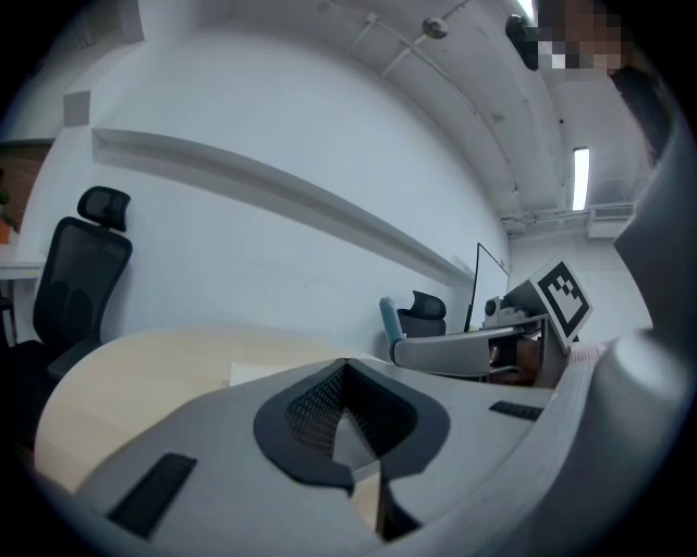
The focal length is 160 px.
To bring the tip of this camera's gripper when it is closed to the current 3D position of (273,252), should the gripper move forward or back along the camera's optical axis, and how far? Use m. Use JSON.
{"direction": "forward", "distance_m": 0.665}

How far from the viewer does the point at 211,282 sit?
2.098 feet

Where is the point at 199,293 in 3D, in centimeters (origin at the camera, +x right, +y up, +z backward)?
(-68.9, -8.0, -61.2)

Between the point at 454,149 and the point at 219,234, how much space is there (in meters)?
2.489

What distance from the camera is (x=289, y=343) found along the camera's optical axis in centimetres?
66.6

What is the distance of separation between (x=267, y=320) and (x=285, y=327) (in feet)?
0.344

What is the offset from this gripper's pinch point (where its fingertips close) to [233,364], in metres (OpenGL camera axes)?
(-0.240, -0.128, -0.161)

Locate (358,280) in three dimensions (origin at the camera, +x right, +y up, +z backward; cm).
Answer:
(7.0, -2.6, -101.2)

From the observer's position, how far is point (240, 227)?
69.2 centimetres

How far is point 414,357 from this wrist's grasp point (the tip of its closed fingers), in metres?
0.050

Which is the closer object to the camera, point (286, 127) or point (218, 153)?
point (218, 153)

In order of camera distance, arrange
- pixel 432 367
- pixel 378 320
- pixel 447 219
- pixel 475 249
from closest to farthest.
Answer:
pixel 432 367 < pixel 378 320 < pixel 447 219 < pixel 475 249

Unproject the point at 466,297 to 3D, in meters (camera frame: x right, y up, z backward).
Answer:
(1.460, -0.265, -1.751)

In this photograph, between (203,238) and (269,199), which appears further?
(269,199)

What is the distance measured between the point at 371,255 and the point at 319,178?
556 millimetres

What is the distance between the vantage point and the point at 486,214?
1.863 metres

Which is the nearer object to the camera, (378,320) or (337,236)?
(337,236)

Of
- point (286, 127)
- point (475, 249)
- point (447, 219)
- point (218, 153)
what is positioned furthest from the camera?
point (475, 249)

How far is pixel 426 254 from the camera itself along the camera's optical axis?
1.230 metres

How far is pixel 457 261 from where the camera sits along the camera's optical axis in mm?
1344

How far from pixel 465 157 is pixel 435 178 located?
117.7 cm

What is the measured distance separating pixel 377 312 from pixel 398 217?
640 millimetres

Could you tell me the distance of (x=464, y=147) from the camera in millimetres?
1497

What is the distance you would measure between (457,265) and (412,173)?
0.904 metres

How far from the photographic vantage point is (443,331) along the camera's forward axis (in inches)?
42.40

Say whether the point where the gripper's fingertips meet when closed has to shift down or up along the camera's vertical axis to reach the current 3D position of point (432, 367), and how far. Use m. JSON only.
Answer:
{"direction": "down", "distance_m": 0.019}

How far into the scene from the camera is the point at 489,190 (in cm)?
194.4
